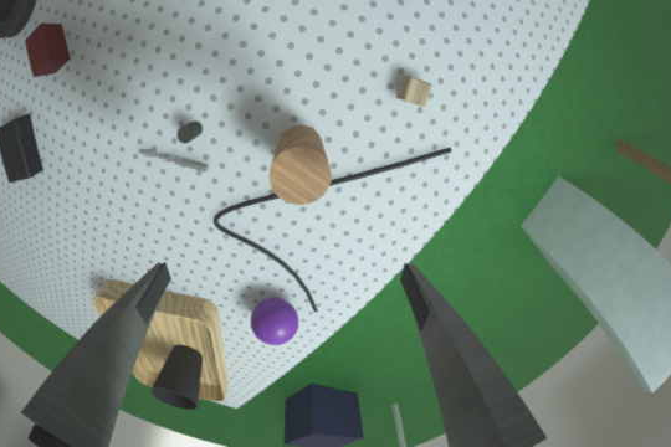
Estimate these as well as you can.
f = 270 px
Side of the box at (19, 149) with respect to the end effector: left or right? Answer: left
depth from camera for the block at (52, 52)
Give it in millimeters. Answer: 143
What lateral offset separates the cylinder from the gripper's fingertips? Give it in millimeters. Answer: 7 right
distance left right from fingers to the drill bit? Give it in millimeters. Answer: 107 left
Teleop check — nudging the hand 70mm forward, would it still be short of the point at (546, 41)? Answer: yes
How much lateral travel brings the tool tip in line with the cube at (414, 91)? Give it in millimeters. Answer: 96 right
